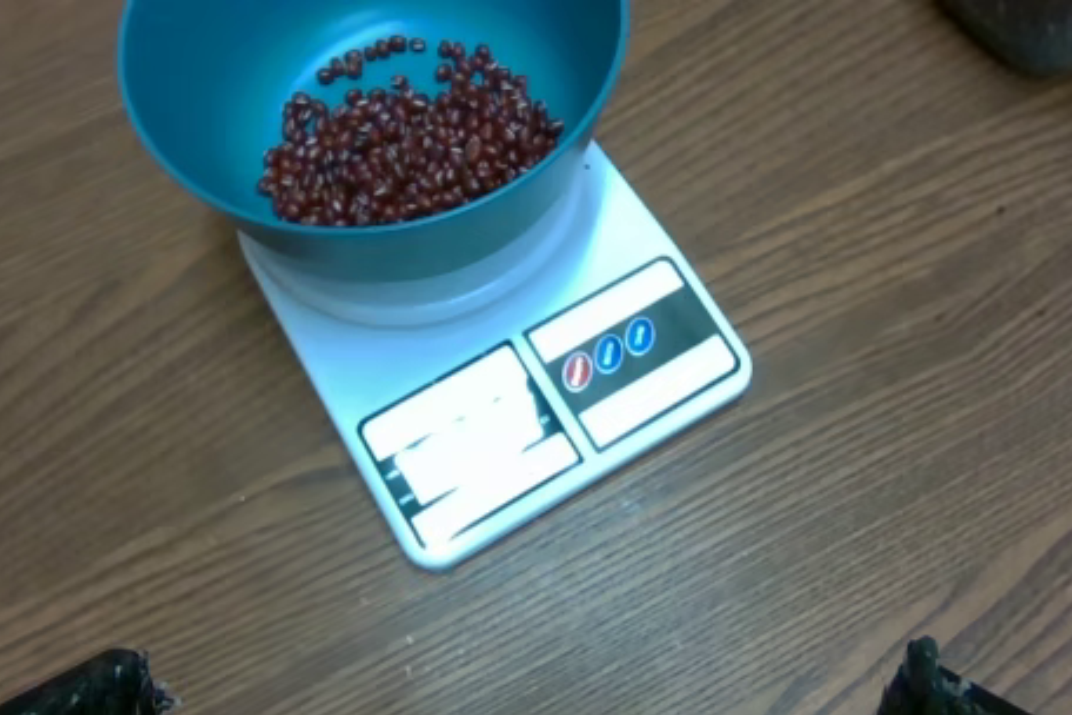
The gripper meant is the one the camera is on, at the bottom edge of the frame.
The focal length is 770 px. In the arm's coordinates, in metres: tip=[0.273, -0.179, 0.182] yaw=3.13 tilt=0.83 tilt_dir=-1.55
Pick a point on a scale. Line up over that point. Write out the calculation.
Scale: at (508, 372)
Going straight down, the gripper lands at: (539, 712)
Gap right in the picture: about -0.012 m
Gap up in the picture: about 0.122 m
Picture right, in the arm's axes = (cos(yaw), sin(yaw)) = (cos(3.13), sin(3.13)) = (-1.000, 0.012)
Picture up, in the arm's axes = (-sin(yaw), cos(yaw)) = (-0.012, -1.000)
Move = gap right * picture right + gap up * picture up = -0.012 * (-1.000, 0.012) + 0.122 * (-0.012, -1.000) = (0.011, -0.122) m
New position = tip + move = (0.273, -0.179) + (0.011, -0.122) = (0.284, -0.301) m
Distance to move = sqrt(0.011^2 + (-0.122)^2) = 0.122 m
Already lined up (within 0.02 m)? 0.122 >= 0.02, so no
